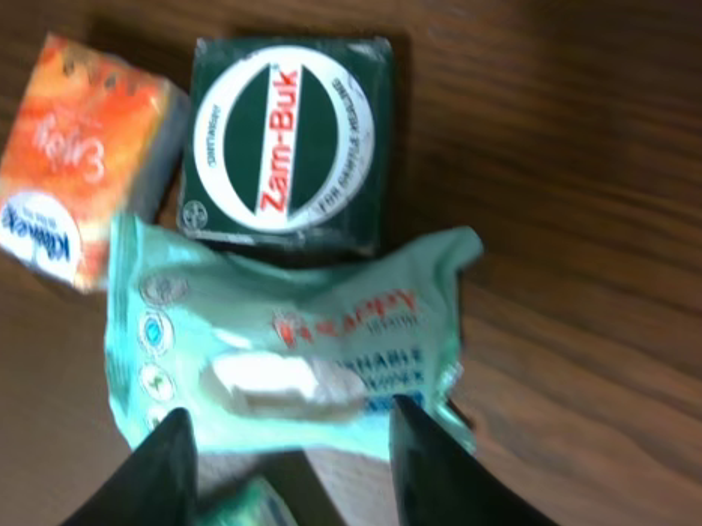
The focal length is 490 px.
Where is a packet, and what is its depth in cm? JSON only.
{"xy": [259, 344], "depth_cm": 13.7}
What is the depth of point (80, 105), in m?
0.15
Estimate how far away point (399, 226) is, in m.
0.17
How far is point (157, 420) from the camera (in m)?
0.15
